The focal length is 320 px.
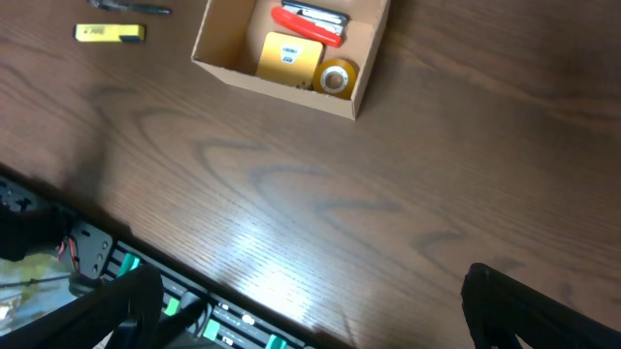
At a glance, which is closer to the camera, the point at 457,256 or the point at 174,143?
the point at 457,256

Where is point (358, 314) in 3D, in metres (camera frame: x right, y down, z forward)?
(0.067, 0.186, 0.412)

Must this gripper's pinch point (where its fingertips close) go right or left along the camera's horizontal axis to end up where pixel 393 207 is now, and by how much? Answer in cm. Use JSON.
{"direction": "right", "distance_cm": 11.2}

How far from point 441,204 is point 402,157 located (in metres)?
0.076

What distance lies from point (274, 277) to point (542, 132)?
39.0 cm

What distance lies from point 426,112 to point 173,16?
39.1 cm

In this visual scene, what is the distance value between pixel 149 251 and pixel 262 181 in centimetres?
20.0

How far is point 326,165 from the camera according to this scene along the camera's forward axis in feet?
1.391

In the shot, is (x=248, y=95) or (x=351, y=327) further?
(x=248, y=95)

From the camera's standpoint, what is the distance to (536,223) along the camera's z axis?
15.01 inches

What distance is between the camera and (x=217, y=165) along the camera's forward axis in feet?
1.471

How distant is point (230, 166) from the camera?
0.445 m

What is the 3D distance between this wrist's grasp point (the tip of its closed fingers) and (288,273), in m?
0.350

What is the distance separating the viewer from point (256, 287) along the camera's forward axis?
1.429ft

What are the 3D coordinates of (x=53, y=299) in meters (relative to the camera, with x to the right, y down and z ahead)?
(-0.355, 0.176, 0.435)

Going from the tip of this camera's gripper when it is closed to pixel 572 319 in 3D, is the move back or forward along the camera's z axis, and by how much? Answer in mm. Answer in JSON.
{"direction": "back", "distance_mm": 32}

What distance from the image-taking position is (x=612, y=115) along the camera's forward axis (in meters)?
0.371

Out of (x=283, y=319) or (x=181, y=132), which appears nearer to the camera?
(x=283, y=319)

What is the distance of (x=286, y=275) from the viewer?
42.9cm

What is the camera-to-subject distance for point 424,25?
0.408 meters

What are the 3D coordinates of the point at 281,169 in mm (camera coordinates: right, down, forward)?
(-35, -6, 433)

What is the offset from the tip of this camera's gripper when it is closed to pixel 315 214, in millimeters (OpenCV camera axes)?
(11, 21, 330)

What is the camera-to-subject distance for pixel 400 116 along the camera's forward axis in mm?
410

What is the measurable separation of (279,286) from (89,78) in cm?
43.2

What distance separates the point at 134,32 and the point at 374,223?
1.437 feet
